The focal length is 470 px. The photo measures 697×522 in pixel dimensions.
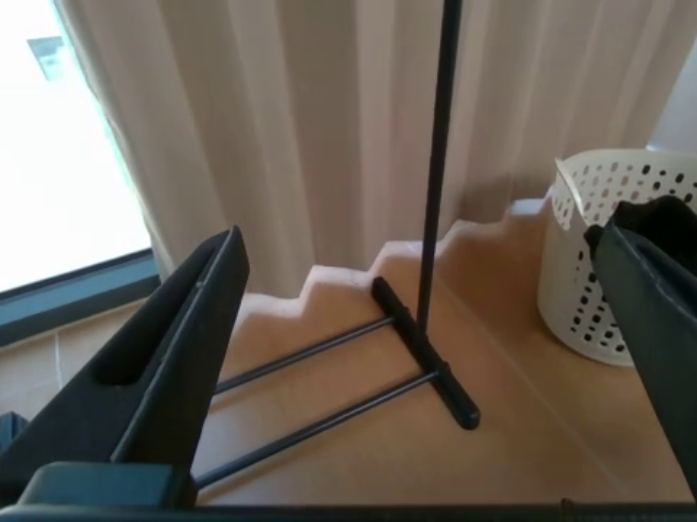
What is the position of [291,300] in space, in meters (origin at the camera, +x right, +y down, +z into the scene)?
(-0.135, 0.096, 1.161)

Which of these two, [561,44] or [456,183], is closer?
[561,44]

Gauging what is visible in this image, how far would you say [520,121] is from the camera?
42.00 inches

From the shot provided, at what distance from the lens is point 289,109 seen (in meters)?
0.886

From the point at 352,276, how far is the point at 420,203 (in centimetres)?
24.6

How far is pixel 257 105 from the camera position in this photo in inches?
31.35

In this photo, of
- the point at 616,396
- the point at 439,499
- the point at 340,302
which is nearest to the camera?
the point at 439,499

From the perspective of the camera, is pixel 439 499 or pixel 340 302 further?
pixel 340 302

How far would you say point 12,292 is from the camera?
1115 mm

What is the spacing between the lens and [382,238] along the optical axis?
3.946 feet

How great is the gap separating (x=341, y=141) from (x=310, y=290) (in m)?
0.407

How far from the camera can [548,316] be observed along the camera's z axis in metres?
1.022

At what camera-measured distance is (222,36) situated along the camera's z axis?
0.707 meters

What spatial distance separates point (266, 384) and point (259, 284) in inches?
8.91

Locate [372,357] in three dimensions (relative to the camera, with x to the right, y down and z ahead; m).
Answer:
(0.054, 0.208, 1.022)

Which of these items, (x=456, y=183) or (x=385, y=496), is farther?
(x=456, y=183)

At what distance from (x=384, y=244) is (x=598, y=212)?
1.730 feet

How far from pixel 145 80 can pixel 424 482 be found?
2.585ft

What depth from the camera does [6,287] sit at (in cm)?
111.3

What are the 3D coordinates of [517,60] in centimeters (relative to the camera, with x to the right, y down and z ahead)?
(35.5, -42.2, 96.4)

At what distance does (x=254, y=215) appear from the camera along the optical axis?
943mm

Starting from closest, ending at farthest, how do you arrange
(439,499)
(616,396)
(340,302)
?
1. (439,499)
2. (616,396)
3. (340,302)

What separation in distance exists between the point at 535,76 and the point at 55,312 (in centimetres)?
117.7
